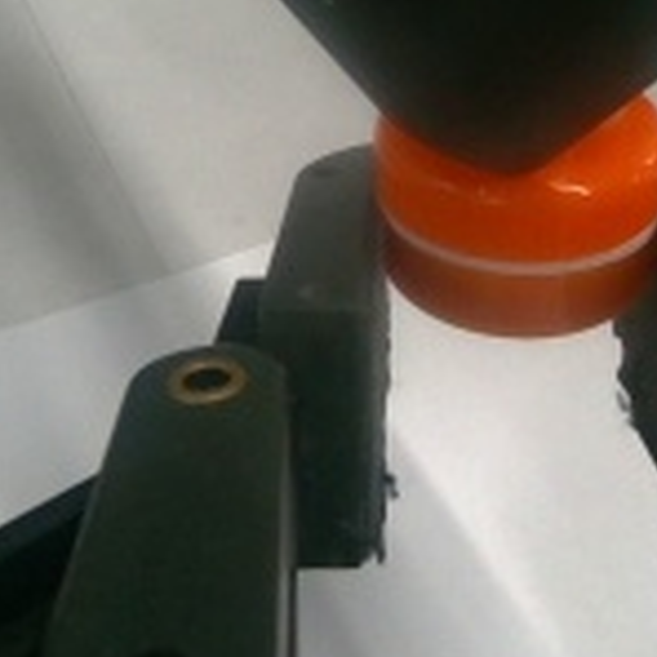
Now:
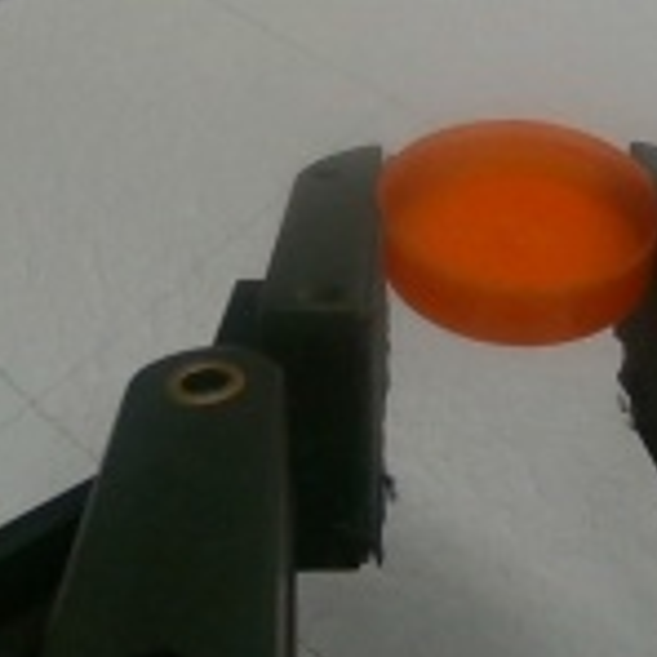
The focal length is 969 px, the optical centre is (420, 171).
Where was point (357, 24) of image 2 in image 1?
out of view
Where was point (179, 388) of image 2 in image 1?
on the gripper
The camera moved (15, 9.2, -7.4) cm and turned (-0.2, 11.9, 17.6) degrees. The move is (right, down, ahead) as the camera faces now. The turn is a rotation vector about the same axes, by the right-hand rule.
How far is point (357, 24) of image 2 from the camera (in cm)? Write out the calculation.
Same point in image 1: out of view, so can't triangulate
Estimated depth ≈ 22.0 cm
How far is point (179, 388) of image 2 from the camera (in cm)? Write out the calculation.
Same point in image 1: it moves with the camera, so can't triangulate
Estimated depth ≈ 6.7 cm
